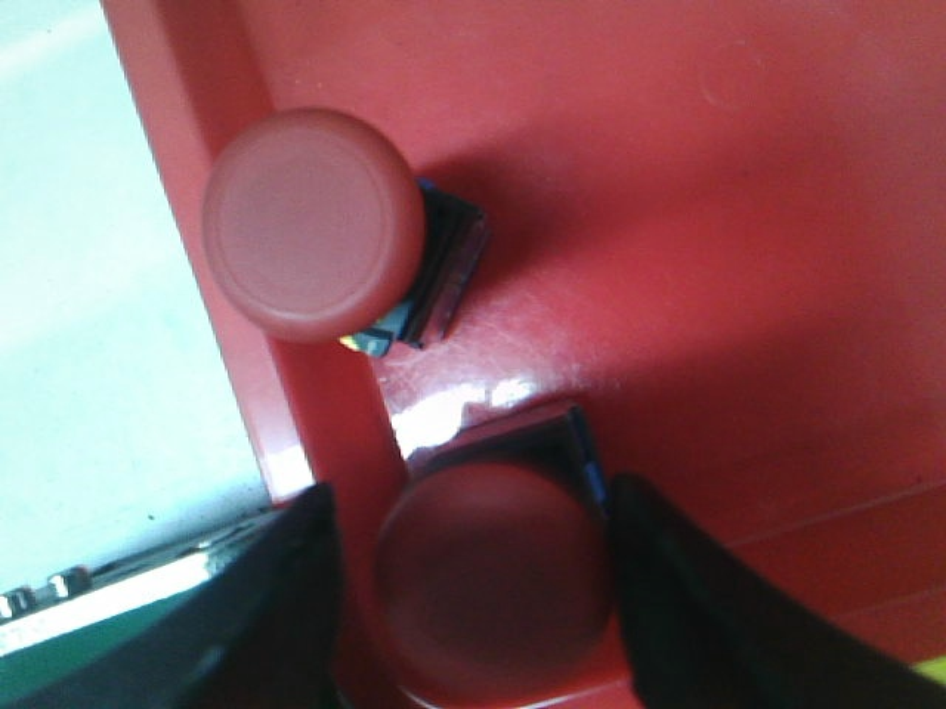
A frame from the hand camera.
Tell me how much farther the gripper must advance to line up with the red tray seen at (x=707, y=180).
a: 26.0 centimetres
b: 8.8 centimetres
c: 44.8 centimetres
d: 15.1 centimetres
Answer: b: 8.8 centimetres
What would it take, sideways and vertically, for the arm to point at the red tray?
a: left: 5.6 centimetres and up: 4.3 centimetres
b: left: 5.6 centimetres and down: 4.3 centimetres
c: right: 5.6 centimetres and down: 4.3 centimetres
d: right: 5.6 centimetres and up: 4.3 centimetres
Answer: d: right: 5.6 centimetres and up: 4.3 centimetres
